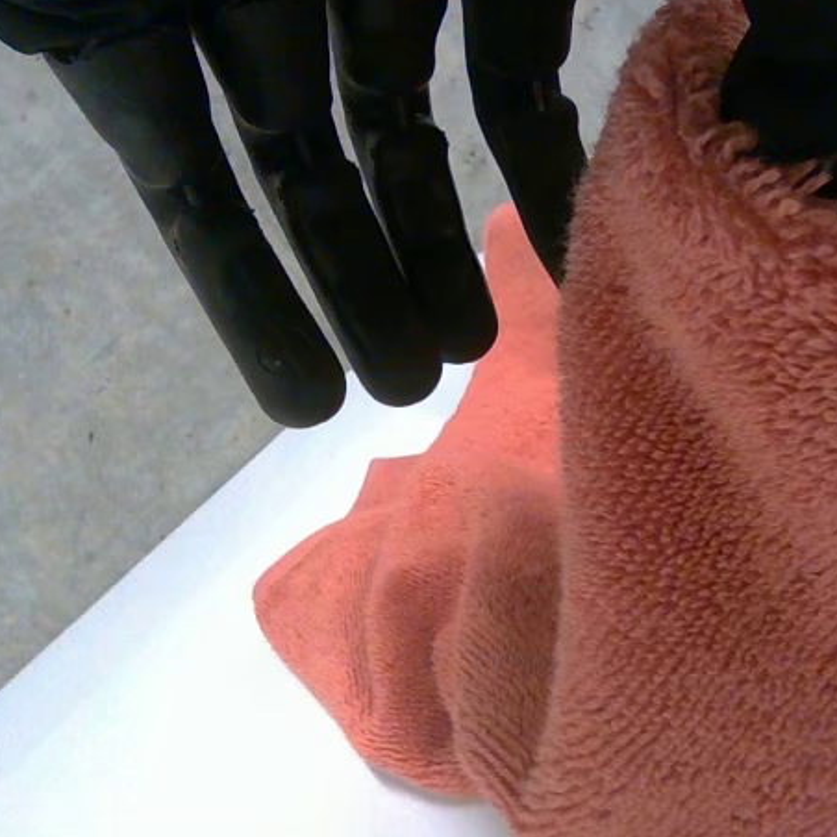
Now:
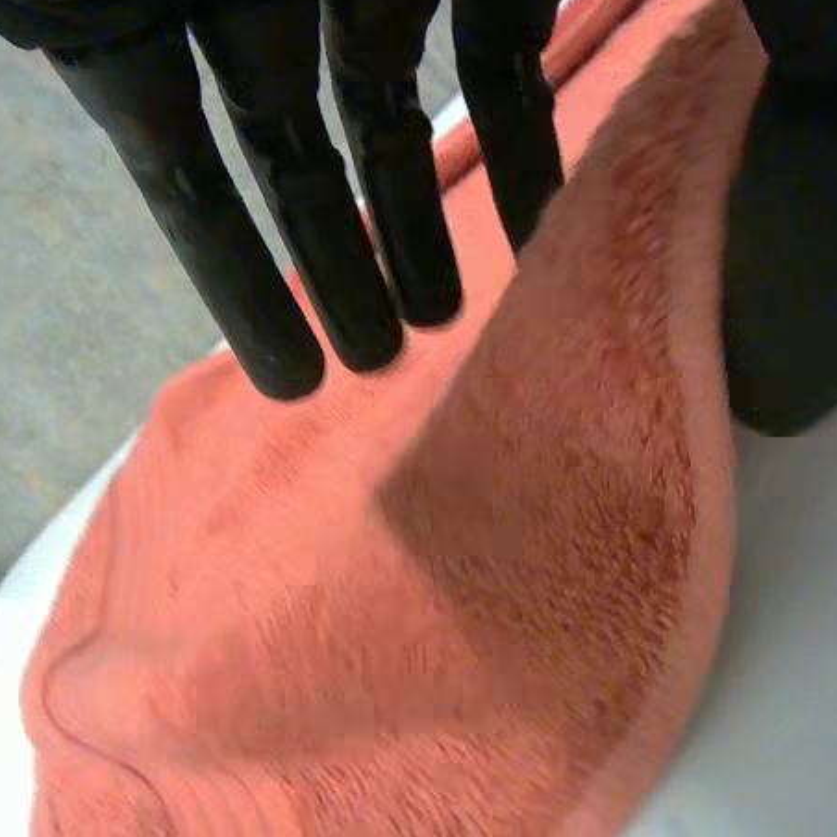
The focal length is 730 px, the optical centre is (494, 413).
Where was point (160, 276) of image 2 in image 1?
[38, 538]
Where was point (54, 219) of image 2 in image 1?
out of view
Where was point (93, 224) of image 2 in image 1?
out of view
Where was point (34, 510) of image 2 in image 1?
out of view
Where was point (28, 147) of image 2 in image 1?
out of view
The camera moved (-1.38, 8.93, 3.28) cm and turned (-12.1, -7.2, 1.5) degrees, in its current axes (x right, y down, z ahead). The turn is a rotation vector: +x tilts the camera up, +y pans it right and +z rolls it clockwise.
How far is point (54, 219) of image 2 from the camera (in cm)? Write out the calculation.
Match in image 1: out of view, so can't triangulate
Depth by eye ≈ 53.4 cm
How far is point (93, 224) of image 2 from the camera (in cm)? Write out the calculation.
Match in image 1: out of view, so can't triangulate
Depth by eye ≈ 54.5 cm
